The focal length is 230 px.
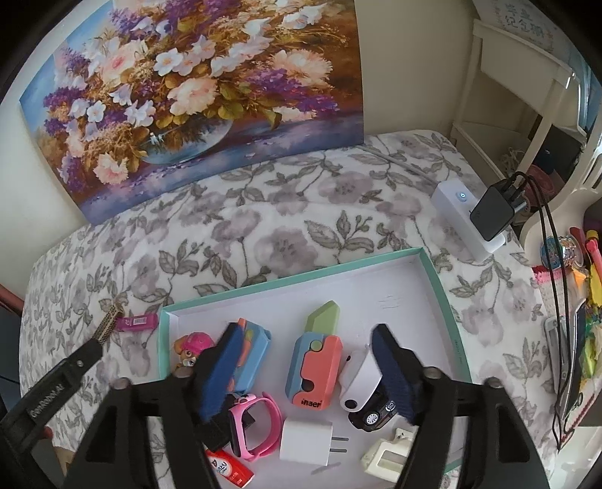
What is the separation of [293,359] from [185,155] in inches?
13.40

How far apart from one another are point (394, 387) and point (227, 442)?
0.583ft

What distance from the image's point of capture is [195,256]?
11.08 inches

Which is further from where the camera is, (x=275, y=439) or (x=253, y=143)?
(x=253, y=143)

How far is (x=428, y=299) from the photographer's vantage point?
222mm

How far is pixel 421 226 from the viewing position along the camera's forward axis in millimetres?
266

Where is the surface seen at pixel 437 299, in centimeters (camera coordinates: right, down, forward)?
(13.6, 3.6, 20.8)

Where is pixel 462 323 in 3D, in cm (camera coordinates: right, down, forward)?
(17.6, 6.5, 20.8)

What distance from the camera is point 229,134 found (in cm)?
30.0

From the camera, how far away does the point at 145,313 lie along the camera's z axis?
0.253 meters

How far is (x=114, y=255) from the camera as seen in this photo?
0.307m

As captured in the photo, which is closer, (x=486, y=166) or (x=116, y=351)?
(x=116, y=351)

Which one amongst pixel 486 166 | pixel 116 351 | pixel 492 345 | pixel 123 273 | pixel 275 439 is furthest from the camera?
pixel 486 166

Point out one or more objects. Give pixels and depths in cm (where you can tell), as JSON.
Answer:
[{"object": "black charger", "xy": [489, 214], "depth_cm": 19.4}, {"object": "white toy car", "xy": [361, 384], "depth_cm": 15.7}, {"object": "white plug", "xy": [306, 440], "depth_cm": 15.4}, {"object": "flower painting", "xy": [195, 94], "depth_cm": 23.4}, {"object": "red tube", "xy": [230, 470]}, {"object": "pink watch", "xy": [256, 421], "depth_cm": 18.7}]

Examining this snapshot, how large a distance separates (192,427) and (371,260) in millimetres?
207

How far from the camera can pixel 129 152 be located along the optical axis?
0.270 m

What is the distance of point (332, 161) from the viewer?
1.095ft

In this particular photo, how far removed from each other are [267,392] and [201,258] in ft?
0.601
